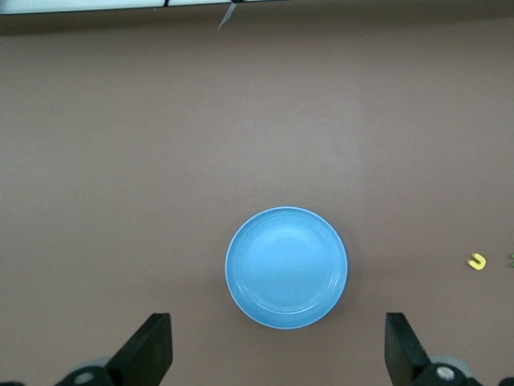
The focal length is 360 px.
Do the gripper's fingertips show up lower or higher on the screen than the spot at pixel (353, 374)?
higher
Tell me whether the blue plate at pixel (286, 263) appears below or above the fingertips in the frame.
above
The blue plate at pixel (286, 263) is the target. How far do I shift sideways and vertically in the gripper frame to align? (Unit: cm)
left 1.8cm / down 11.0cm
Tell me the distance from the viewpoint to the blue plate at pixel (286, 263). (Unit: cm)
60.3cm
